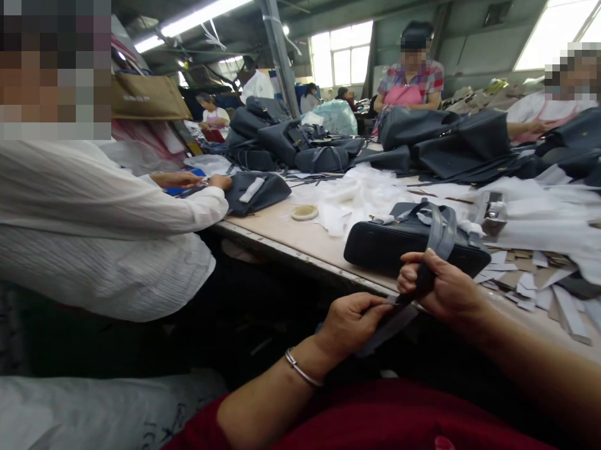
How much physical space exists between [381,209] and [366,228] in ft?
1.107

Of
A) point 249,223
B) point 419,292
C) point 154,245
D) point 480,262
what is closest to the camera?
point 419,292

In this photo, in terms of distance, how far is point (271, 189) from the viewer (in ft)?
2.513

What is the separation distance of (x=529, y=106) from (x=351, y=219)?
162.7 cm

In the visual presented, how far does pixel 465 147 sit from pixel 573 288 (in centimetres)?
74.4

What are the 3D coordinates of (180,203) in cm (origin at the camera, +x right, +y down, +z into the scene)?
(-26.4, -6.5, 50.0)

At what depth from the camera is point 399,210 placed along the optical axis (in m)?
0.624

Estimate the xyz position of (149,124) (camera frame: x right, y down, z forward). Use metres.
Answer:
(-0.741, -0.674, 1.129)

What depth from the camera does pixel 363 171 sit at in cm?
90.2

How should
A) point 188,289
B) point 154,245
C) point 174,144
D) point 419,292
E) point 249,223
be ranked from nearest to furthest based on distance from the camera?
point 419,292
point 154,245
point 188,289
point 249,223
point 174,144

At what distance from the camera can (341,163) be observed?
0.989 metres

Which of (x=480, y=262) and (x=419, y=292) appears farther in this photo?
(x=480, y=262)

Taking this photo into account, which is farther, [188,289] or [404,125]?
[404,125]

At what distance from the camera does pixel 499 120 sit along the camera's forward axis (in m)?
0.585

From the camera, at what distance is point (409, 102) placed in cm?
129.2

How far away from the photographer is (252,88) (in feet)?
5.221

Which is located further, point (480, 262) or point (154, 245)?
point (154, 245)

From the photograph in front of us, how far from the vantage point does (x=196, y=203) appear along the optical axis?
545mm

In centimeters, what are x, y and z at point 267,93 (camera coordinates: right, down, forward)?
(-23.4, -135.2, 157.8)

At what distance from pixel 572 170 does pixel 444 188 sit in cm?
43.3

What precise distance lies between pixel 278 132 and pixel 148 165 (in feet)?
2.243

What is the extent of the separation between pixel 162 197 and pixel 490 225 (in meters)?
0.761

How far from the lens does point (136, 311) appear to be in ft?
1.806
